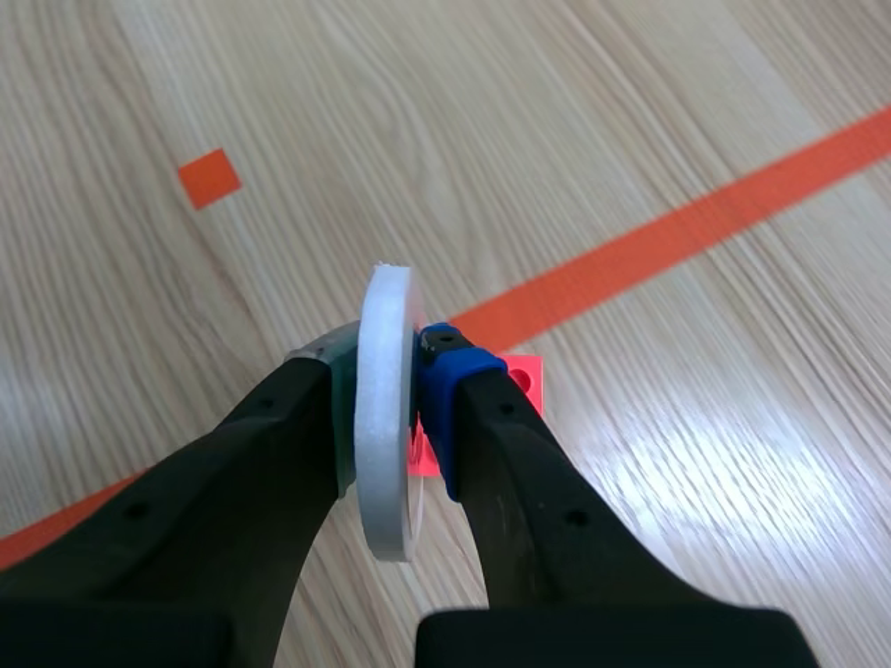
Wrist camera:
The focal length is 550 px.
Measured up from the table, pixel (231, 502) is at 11.4 cm.
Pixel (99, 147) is 0.0 cm above the table.
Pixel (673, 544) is 0.0 cm above the table.
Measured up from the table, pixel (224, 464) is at 11.5 cm.
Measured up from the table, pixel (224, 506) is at 11.5 cm.
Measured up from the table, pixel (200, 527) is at 12.0 cm.
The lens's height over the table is 19.1 cm.
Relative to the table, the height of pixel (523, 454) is 11.2 cm.
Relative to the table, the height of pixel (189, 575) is 12.1 cm.
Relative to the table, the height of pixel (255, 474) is 10.9 cm.
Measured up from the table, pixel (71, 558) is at 12.8 cm.
